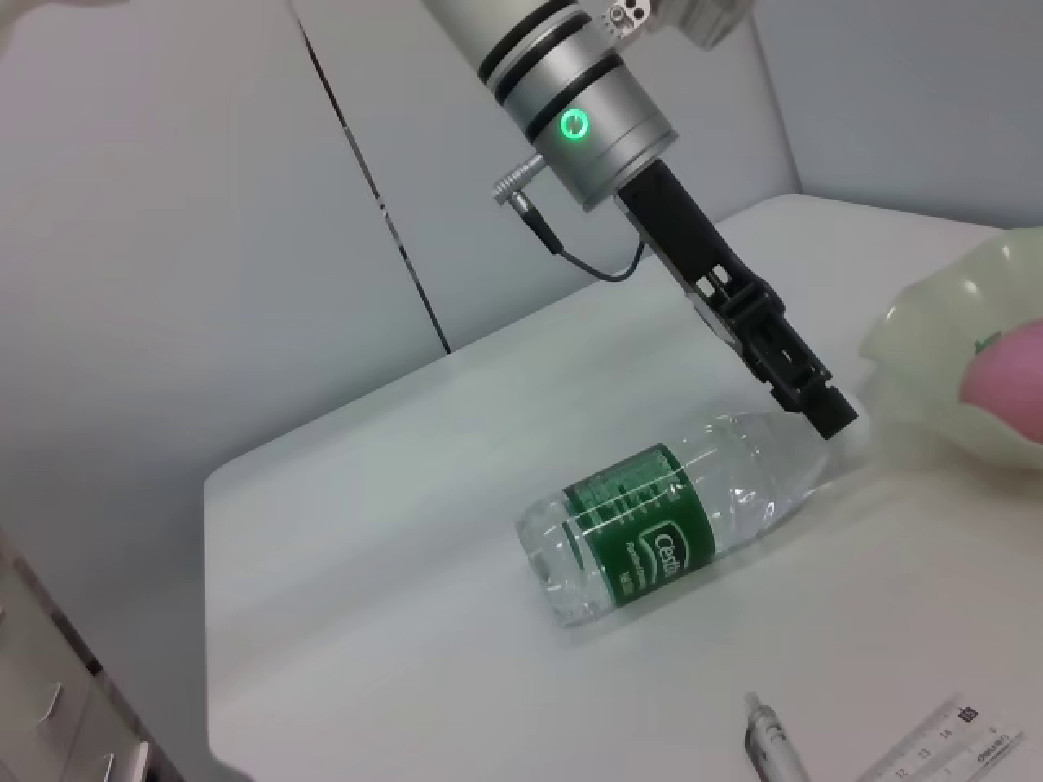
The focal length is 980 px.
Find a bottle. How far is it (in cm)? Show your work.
Pixel: (610, 538)
Opposite edges: (674, 442), (727, 552)
Size in the image = sqrt((727 - 674)**2 + (552 - 442)**2) = 122 px
Actual size ~ 5.7 cm
Depth = focal length * actual size / size in the image = 980 * 5.7 / 122 = 45.8 cm
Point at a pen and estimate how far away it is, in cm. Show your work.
Pixel: (773, 756)
Opposite edges: (748, 753), (784, 735)
Size in the image = sqrt((784 - 748)**2 + (753 - 735)**2) = 40 px
Actual size ~ 1.5 cm
Depth = focal length * actual size / size in the image = 980 * 1.5 / 40 = 36.8 cm
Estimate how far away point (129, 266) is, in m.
0.803
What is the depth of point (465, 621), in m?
0.512
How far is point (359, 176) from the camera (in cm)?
84.9
